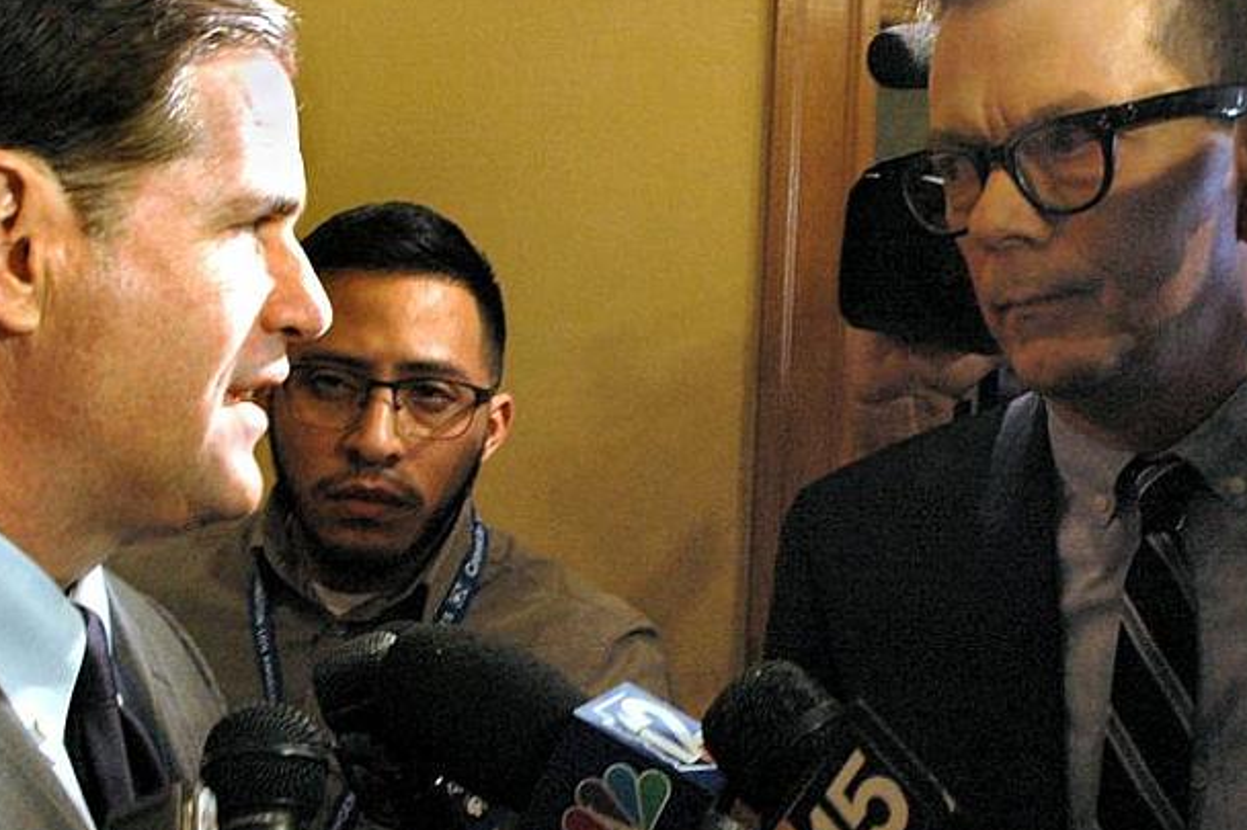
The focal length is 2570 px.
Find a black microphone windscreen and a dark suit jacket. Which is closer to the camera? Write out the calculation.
Black microphone windscreen: at (472, 708), depth ≈ 94.6 cm
Dark suit jacket: at (993, 728), depth ≈ 124.5 cm
Comparison: 94.6 < 124.5
Closer to the camera: black microphone windscreen
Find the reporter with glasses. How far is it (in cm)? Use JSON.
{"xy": [378, 570], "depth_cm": 169.3}
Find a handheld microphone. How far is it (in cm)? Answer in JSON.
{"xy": [565, 769], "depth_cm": 94.3}
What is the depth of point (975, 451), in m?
1.342
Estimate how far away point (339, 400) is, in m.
1.704
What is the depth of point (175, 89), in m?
1.068
